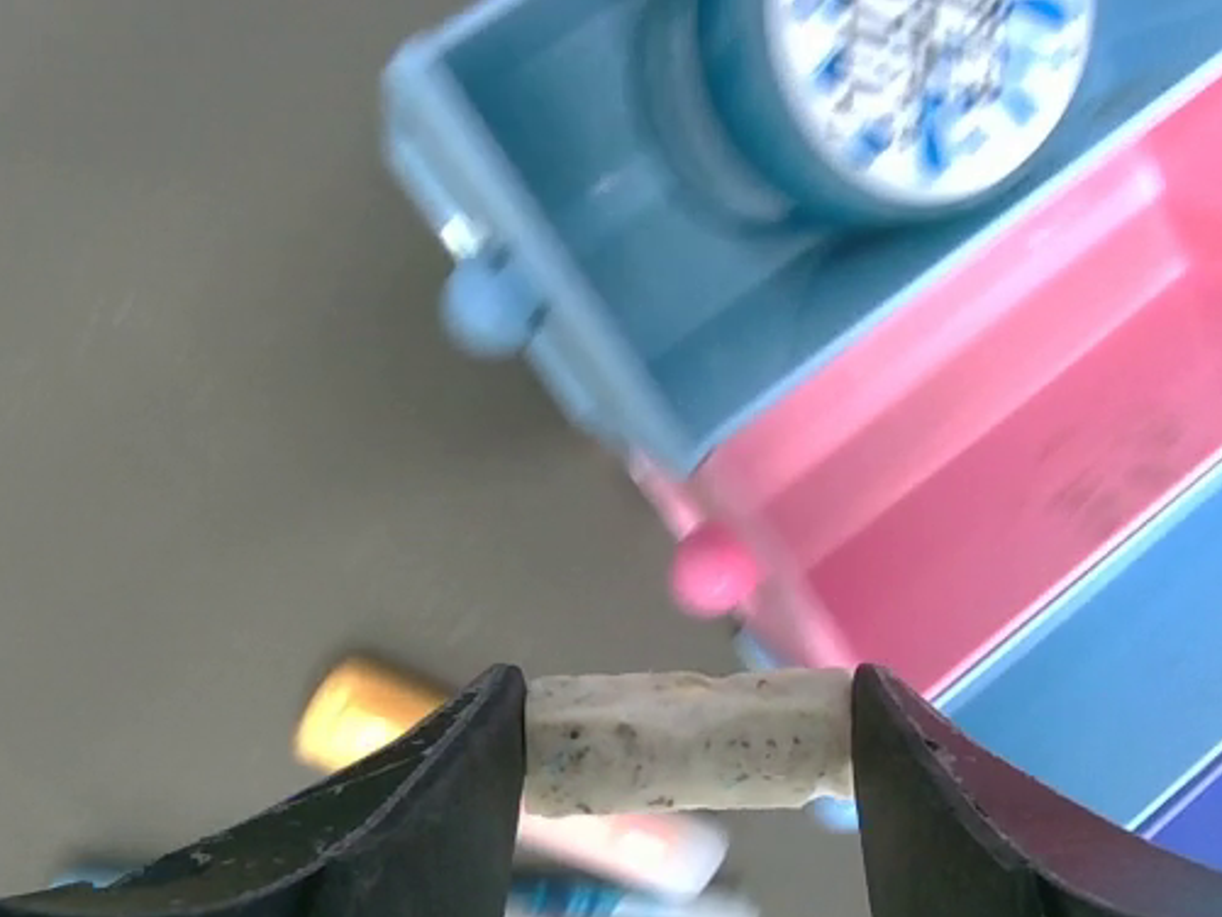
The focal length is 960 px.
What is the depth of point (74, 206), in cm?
18.0
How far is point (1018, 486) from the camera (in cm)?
23.6
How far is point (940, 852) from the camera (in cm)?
8.9
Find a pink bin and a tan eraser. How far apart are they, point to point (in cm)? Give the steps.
Pink bin: pixel (1084, 359), depth ≈ 26.6 cm
Tan eraser: pixel (659, 737), depth ≈ 13.4 cm
Difference across the image ≈ 13.6 cm
Depth difference = 26.6 − 13.4 = 13.2 cm
Total distance = √(difference across the image² + depth difference²) = √(13.6² + 13.2²) = 19.0 cm
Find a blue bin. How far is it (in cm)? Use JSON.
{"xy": [681, 310], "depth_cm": 22.2}
